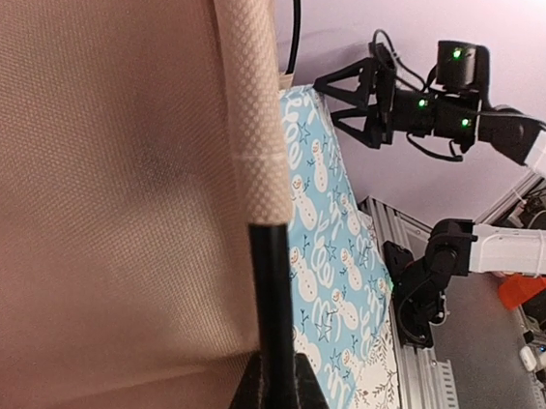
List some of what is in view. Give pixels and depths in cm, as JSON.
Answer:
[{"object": "fabric sleeve", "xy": [256, 99], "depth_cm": 5.2}, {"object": "black pole", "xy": [273, 302], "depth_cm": 5.5}]

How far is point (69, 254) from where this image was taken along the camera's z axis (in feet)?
0.268

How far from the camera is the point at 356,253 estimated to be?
1.391ft

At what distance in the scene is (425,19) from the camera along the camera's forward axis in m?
0.410

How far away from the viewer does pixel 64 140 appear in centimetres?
7.4

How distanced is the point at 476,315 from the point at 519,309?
0.283m

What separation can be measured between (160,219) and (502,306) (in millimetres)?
851

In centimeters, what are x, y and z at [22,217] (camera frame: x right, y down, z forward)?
(-7.2, 0.4, 7.6)

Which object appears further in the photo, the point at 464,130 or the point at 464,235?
the point at 464,235

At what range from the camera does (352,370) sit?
0.349 m

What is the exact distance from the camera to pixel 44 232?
78 mm

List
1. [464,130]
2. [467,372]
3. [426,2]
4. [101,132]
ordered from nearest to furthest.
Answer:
1. [101,132]
2. [464,130]
3. [426,2]
4. [467,372]

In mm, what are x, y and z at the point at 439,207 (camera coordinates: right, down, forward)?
(379, 8, 687)

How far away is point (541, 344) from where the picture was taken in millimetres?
608

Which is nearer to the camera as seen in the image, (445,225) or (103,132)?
(103,132)

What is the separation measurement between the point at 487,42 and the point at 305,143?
39.7 centimetres

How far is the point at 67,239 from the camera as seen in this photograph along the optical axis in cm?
8.0

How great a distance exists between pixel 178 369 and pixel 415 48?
0.525 m
